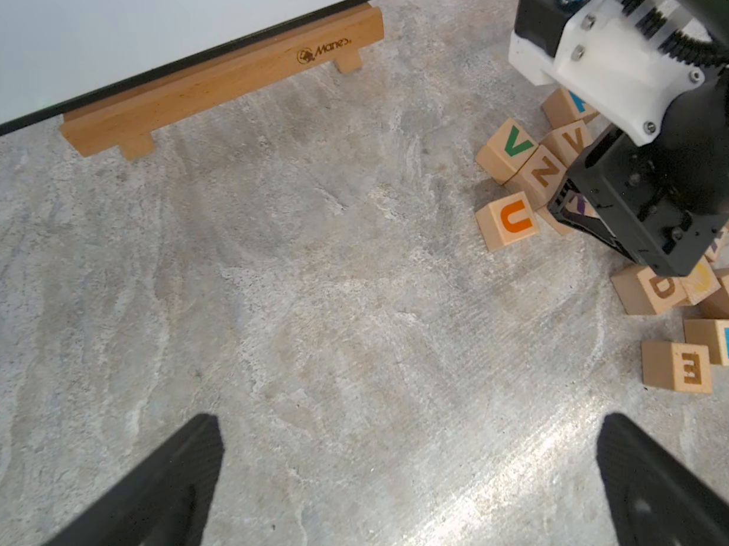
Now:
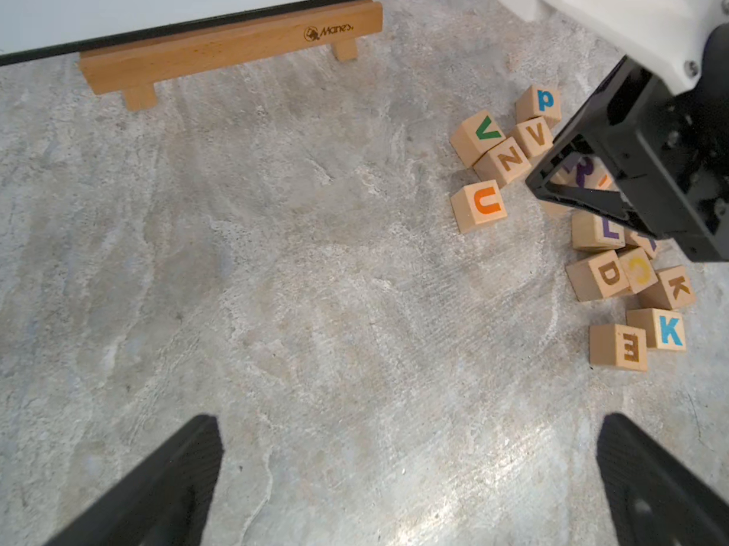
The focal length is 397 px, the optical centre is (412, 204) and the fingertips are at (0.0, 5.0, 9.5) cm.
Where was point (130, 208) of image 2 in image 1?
[139, 265]
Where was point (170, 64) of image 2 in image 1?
[157, 113]
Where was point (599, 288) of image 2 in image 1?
[651, 302]
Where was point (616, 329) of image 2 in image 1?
[674, 348]
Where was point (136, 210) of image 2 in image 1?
[145, 265]
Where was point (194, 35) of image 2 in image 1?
[179, 78]
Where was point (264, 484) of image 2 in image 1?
[299, 542]
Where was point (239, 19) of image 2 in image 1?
[226, 50]
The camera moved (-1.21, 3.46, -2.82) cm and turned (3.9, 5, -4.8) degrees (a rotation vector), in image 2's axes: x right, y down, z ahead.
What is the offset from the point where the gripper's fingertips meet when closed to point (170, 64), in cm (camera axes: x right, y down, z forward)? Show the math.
Same point in image 1: (157, 113)
Lens distortion: small
With the camera's turn undone = (157, 113) rotated by (-3.9, -5, 4.8) degrees = (118, 113)
Shift in x = 118 − 170 = -52 px
Pixels from centre = 118 − 412 = -294 px
Depth = (focal length × move right − pixels from centre × move ahead) / shift = (397 × (-1.21) − (-294) × (-2.82)) / (-52) = (-480.37 − 829.08) / (-52) = -1309.45 / (-52) = 25.2 cm
Right of the camera ≈ -15.3 cm
Down from the camera ≈ -8.4 cm
Offset = (right, down, depth) − fingertips = (-15.3, -8.4, 25.2) − (0.0, 5.0, 9.5) = (-15.3, -13.4, 15.7) cm
Is that point where the fingertips would close? no
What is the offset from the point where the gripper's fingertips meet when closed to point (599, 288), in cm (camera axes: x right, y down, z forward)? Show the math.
Same point in image 1: (651, 302)
Lens distortion: small
With the camera's turn undone = (651, 302) rotated by (-3.9, -5, 4.8) degrees = (601, 344)
Shift in y = 344 − 288 = 56 px
Pixels from centre = 344 − 204 = 140 px
Depth = (focal length × move down − pixels from centre × move ahead) / shift = (397 × 3.46 − 140 × (-2.82)) / 56 = (1373.62 − (-394.8)) / 56 = 1768.42 / 56 = 31.6 cm
Right of the camera ≈ 15.0 cm
Down from the camera ≈ 6.2 cm
Offset = (right, down, depth) − fingertips = (15.0, 6.2, 31.6) − (0.0, 5.0, 9.5) = (15.0, 1.2, 22.1) cm
Is that point where the fingertips would close? no
